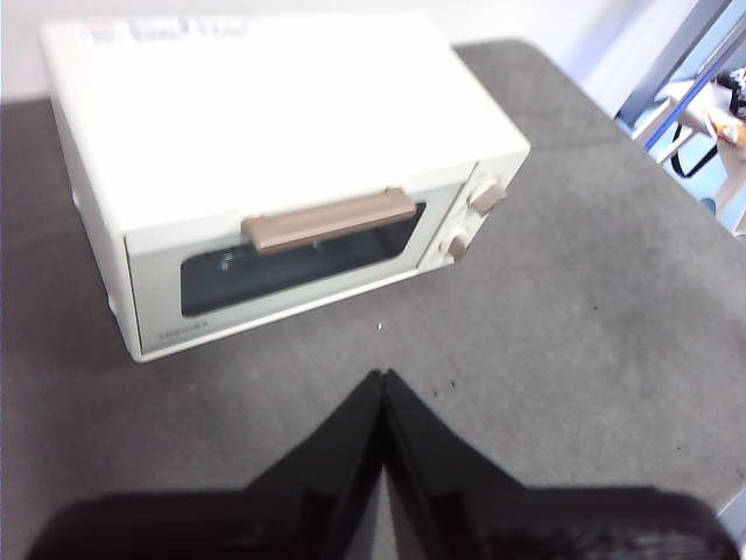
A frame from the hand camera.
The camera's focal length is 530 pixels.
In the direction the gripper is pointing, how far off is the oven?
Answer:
10.9 inches
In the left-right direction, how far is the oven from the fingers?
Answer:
left by 2.6 inches
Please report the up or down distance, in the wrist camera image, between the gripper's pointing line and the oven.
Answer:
up by 0.3 inches
